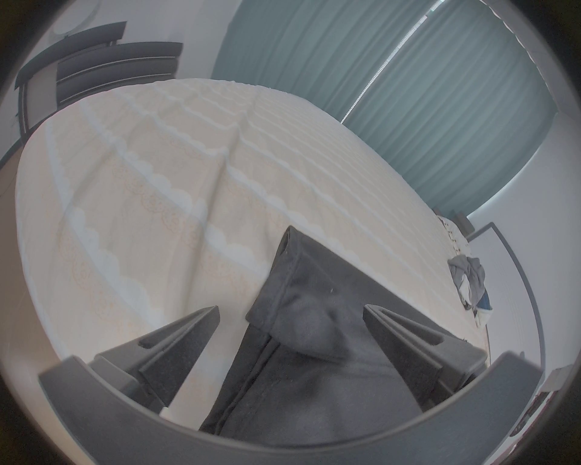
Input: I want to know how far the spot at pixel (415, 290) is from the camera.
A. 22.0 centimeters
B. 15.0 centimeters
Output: A. 22.0 centimeters
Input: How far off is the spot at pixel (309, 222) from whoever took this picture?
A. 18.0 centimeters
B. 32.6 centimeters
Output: A. 18.0 centimeters
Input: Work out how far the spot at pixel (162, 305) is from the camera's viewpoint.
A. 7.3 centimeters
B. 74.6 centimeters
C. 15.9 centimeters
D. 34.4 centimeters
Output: A. 7.3 centimeters
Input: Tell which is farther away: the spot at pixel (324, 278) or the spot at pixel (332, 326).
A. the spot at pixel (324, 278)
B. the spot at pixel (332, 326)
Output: A. the spot at pixel (324, 278)
